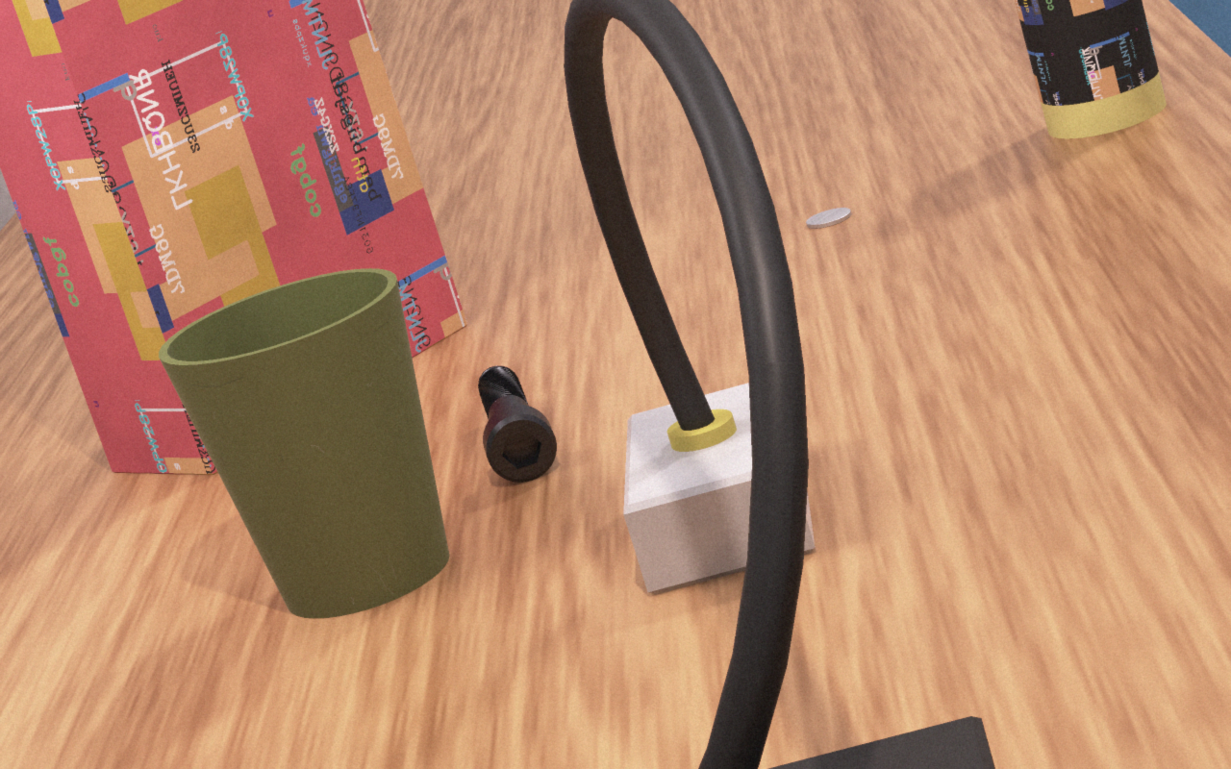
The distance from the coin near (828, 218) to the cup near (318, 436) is 14.4 inches.
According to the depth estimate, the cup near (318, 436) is 35.0 inches from the camera.
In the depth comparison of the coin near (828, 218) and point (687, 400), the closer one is point (687, 400).
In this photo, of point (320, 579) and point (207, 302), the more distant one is point (207, 302).
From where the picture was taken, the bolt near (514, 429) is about 38.6 inches away.
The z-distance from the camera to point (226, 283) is 43.8 inches.
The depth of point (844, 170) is 50.0 inches.
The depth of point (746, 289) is 22.0 inches.
